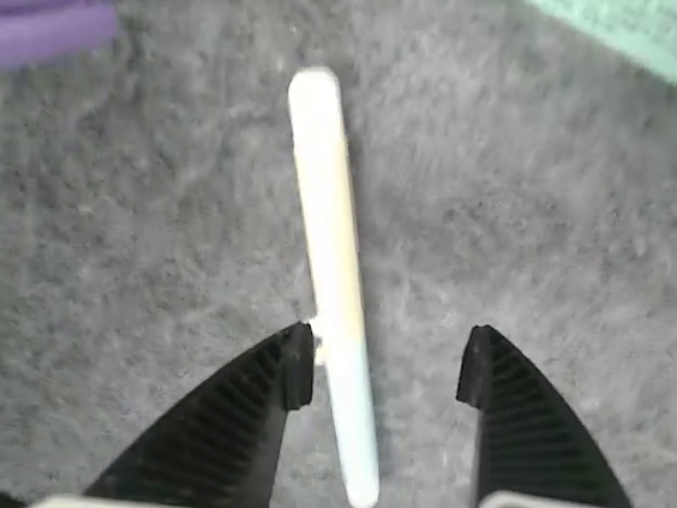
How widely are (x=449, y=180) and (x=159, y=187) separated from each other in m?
0.074

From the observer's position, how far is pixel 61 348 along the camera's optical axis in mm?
170

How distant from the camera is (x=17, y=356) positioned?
0.172m

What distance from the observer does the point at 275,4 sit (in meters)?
0.117

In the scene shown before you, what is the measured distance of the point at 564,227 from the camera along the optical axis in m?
0.140

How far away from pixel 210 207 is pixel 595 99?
98 mm

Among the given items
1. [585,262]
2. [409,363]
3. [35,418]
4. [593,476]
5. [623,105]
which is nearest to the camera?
[593,476]

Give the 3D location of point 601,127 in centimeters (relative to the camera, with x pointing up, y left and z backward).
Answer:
(3.0, -6.3, -12.6)

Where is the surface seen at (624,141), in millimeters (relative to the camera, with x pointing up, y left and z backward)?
(27, -69, -128)

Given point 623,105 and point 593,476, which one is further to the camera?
point 623,105

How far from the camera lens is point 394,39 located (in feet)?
0.392

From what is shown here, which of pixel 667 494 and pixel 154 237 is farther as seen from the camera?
pixel 667 494

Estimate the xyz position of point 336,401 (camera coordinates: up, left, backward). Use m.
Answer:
(-0.045, 0.001, -0.166)

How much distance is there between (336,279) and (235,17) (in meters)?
0.066

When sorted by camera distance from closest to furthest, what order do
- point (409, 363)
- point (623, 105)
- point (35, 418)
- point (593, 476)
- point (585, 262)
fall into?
point (593, 476) → point (623, 105) → point (585, 262) → point (409, 363) → point (35, 418)

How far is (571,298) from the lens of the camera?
151mm

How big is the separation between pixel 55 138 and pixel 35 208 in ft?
0.071

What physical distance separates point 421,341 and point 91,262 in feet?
0.316

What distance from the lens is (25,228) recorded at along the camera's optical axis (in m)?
0.149

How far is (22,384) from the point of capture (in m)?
0.178

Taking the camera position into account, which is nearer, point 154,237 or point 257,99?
point 257,99

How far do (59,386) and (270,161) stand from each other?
106 millimetres

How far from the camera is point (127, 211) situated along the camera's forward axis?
0.145 m
